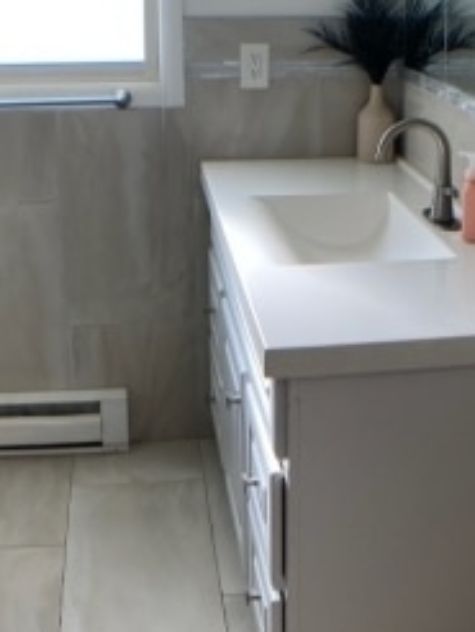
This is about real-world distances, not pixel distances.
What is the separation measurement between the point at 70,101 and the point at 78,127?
73mm

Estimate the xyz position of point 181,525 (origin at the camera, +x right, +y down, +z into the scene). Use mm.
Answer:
(-139, 513, 2631)

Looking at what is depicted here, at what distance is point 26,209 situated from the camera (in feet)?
9.03

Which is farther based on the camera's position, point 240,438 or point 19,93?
point 19,93

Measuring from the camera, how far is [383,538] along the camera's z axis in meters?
1.77

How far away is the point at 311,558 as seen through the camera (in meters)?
1.77

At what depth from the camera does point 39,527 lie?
264 centimetres

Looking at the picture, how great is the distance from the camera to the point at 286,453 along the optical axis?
1676 millimetres

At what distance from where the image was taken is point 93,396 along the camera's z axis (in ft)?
9.60

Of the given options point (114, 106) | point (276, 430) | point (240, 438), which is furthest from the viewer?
point (114, 106)

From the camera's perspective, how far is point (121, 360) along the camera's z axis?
293cm

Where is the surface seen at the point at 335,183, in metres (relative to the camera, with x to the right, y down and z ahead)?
(0.25, -0.33, 2.49)

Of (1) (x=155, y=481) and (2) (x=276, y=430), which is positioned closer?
(2) (x=276, y=430)

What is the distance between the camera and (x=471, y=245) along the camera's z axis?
2.02m

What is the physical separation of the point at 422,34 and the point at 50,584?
1.60 meters

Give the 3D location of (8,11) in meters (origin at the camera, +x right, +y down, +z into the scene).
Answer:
(-0.63, -0.84, 2.67)

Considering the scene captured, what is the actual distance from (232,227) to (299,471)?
664 mm

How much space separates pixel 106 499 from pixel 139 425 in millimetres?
303

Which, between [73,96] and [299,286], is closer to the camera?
[299,286]

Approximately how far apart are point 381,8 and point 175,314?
104 cm

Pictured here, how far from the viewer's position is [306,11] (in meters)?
2.62

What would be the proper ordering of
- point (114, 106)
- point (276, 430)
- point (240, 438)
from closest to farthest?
1. point (276, 430)
2. point (240, 438)
3. point (114, 106)

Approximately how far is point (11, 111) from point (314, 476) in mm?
1459
